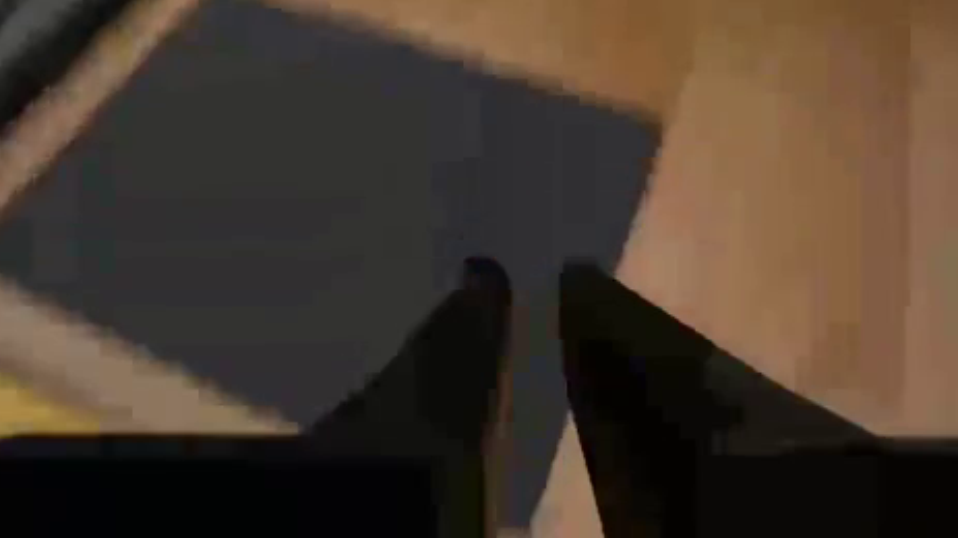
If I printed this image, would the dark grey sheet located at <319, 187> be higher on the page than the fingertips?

yes

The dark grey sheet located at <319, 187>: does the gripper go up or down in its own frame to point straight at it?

down

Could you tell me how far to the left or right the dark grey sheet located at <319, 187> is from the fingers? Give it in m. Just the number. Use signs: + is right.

-0.087

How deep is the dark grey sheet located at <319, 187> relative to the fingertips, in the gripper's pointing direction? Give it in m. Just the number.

0.223

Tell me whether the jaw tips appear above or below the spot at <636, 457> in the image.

above

